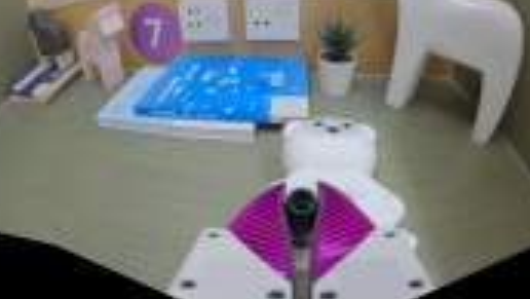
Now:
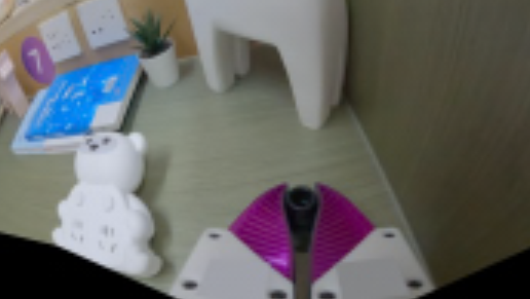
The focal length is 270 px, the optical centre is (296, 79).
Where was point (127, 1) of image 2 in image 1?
[306, 4]
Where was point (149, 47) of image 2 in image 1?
[336, 53]
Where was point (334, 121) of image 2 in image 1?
[493, 140]
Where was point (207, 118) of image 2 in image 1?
[395, 128]
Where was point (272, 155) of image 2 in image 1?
[461, 159]
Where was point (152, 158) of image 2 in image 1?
hidden
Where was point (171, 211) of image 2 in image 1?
hidden
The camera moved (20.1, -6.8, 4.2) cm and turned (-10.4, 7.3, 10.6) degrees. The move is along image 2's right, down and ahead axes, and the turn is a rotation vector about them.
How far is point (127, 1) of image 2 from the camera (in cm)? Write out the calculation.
In image 1: (306, 4)
Lens distortion: too large to triangulate
Estimated depth ≈ 34.6 cm
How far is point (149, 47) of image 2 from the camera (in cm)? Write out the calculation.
In image 1: (336, 53)
Lens distortion: too large to triangulate
Estimated depth ≈ 34.7 cm
